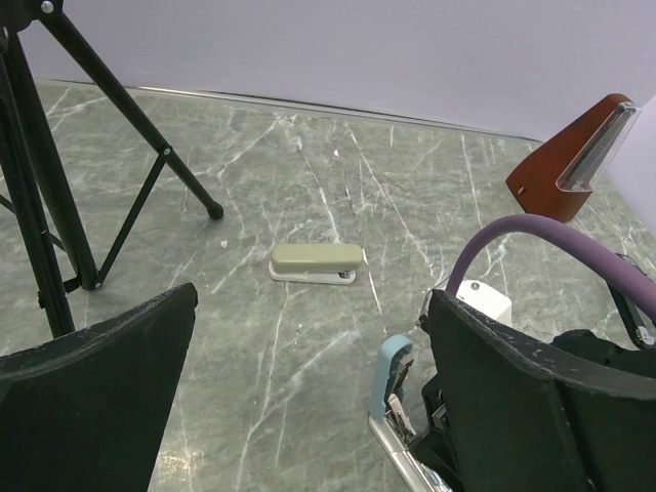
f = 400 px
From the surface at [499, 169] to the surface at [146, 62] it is 24.4 inches.
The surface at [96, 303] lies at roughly 15.7 inches from the camera.
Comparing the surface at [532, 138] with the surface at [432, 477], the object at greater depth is the surface at [532, 138].
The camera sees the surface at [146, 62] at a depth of 23.5 inches.
